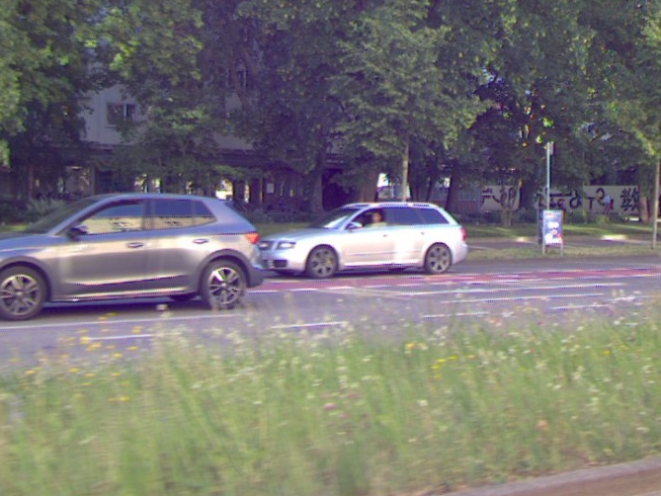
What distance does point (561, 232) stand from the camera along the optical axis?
31695 millimetres

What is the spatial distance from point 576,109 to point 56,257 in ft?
80.7

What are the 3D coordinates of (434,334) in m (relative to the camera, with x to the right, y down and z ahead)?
(0.74, 0.59, 6.99)

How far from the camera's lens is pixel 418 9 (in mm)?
28998

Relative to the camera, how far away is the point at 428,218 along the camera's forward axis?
19.7 meters

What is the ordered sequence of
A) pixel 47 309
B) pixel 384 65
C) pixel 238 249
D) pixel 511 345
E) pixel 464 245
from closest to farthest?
pixel 511 345 < pixel 47 309 < pixel 238 249 < pixel 464 245 < pixel 384 65

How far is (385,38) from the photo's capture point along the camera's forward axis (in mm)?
24309

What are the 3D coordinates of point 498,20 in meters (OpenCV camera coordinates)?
(5.05, -6.58, 28.85)

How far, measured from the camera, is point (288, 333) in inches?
267

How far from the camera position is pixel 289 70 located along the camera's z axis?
1163 inches

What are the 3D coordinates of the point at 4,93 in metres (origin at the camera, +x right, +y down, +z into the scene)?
(-6.22, -2.84, 18.46)

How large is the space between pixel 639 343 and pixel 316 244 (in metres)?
11.9

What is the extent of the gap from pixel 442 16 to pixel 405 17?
3056 millimetres

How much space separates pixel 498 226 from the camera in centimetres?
3208

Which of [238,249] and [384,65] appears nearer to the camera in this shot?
[238,249]

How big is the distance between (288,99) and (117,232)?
1841 centimetres

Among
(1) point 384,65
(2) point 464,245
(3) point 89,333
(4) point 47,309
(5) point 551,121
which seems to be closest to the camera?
(3) point 89,333

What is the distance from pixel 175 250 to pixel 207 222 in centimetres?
53

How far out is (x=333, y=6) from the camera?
2637 cm

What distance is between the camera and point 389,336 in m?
7.21

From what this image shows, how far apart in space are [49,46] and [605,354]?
21.2m

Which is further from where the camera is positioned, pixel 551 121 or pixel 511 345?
pixel 551 121

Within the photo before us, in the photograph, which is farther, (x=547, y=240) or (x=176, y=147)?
(x=176, y=147)
